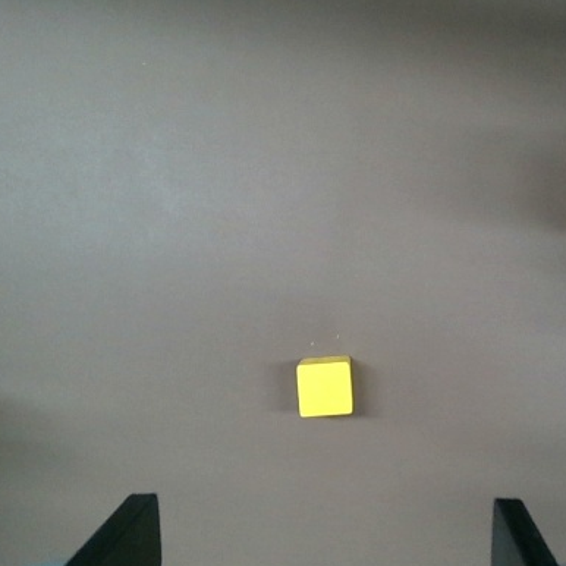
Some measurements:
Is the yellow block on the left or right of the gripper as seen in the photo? Going by the photo, left.
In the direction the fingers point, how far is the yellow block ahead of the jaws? 35.9 centimetres in the pointing direction.
